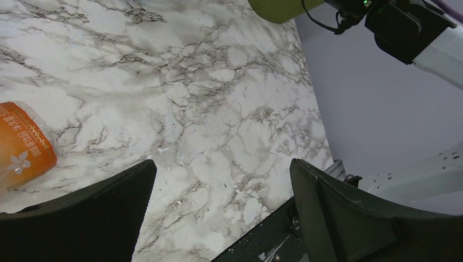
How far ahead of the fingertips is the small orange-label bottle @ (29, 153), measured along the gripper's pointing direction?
0.020m
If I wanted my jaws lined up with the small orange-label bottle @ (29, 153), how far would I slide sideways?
Left by 0.143m
